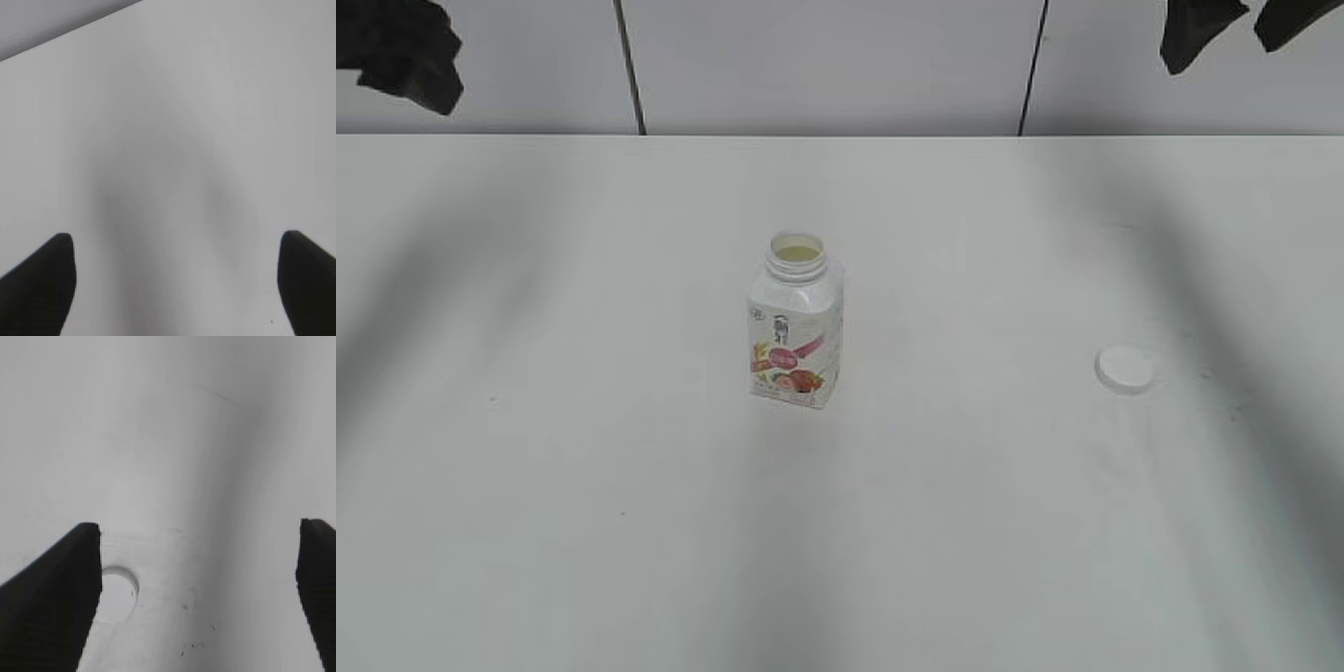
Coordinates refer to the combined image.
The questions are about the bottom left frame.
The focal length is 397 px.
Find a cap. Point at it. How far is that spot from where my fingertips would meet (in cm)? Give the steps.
Where the fingertips would meet: pixel (201, 550), depth ≈ 12.1 cm
Cap: pixel (117, 594), depth ≈ 31.6 cm
Forward = object depth - fingertip depth = 31.6 - 12.1 = 19.5 cm
Right of the fingertips ≈ -6.9 cm
Down from the fingertips ≈ 7.5 cm
Straight-line distance = √(forward² + right² + down²) = √(19.5² + (-6.9)² + 7.5²) = 22.0 cm
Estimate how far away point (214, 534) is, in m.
0.321
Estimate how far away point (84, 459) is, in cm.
30.8
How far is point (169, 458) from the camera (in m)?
0.313
